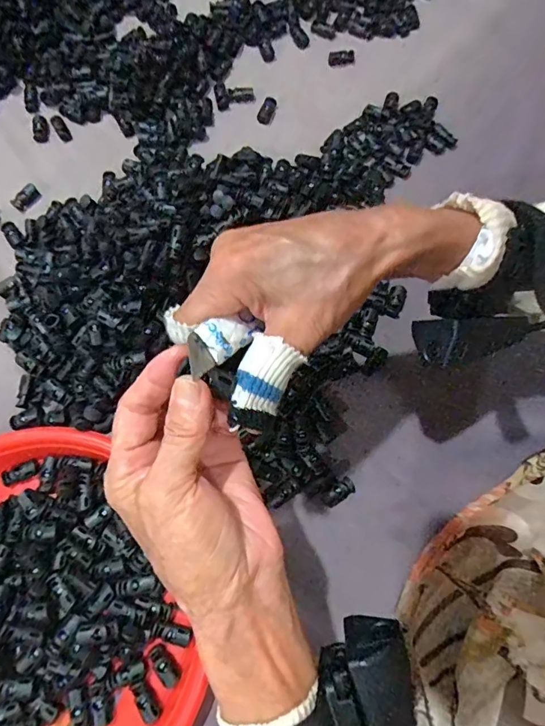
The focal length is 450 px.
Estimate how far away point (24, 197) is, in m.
0.423
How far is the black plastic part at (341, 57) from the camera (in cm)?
47.8
